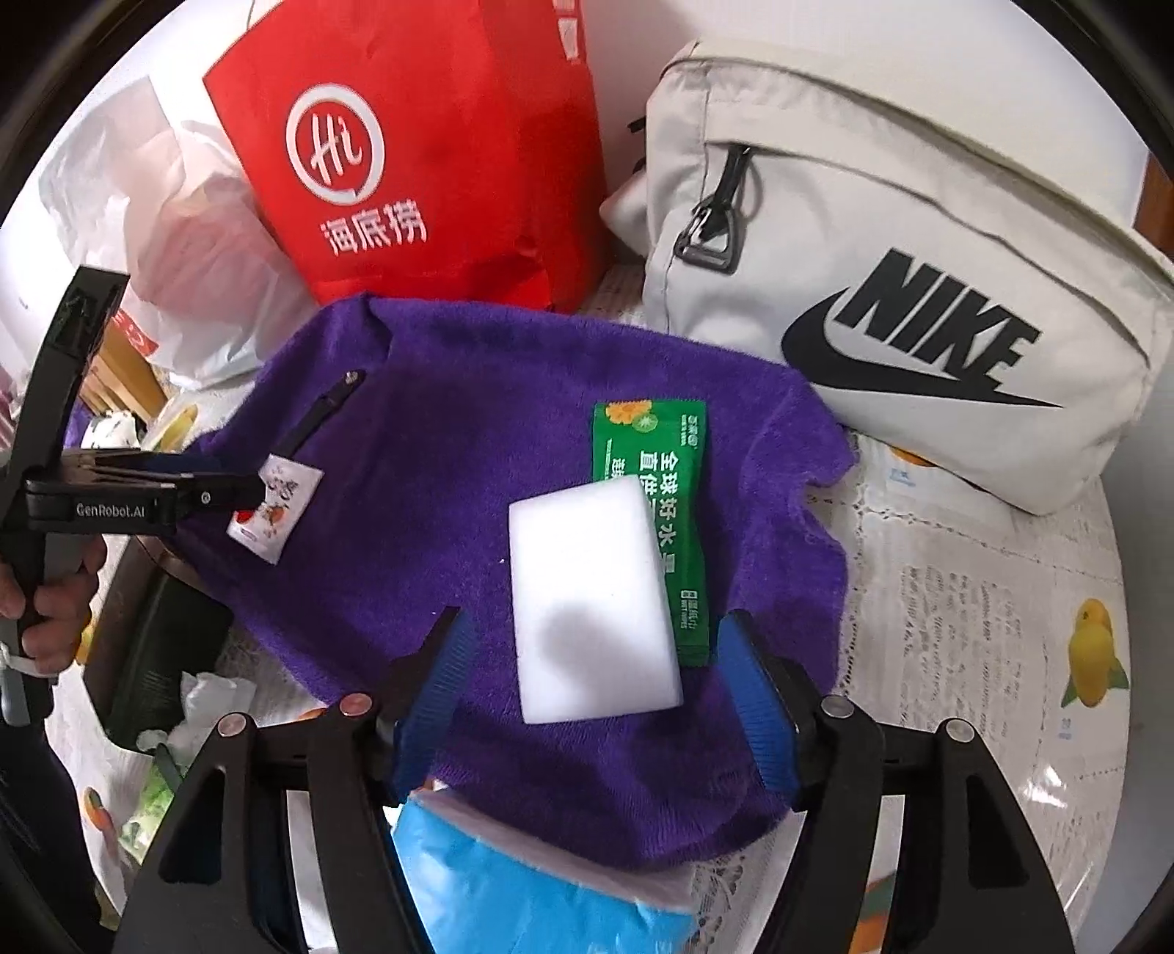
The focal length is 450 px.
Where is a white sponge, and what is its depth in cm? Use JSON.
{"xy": [593, 627], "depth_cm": 13.0}
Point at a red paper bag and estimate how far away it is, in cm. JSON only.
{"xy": [417, 150], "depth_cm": 16.6}
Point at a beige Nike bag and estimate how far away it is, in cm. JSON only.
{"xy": [845, 223], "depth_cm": 13.8}
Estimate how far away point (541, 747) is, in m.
0.15
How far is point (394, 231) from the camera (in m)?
0.22
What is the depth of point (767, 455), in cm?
16.7
